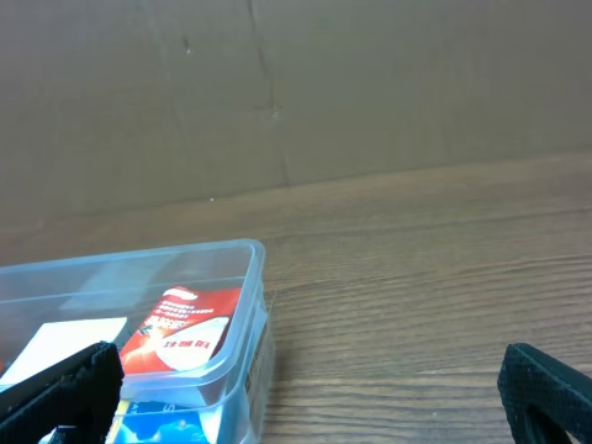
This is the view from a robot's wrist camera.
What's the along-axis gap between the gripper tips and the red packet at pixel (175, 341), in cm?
14 cm.

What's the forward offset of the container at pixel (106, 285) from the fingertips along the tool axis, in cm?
22 cm.

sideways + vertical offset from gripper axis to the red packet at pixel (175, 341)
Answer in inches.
4 in left / 5 in down.

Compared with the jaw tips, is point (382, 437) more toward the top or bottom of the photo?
Bottom.

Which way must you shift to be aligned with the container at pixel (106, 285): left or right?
Left.

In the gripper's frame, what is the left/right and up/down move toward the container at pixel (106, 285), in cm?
17 cm left / 12 cm down.

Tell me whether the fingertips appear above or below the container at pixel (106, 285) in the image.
Below.

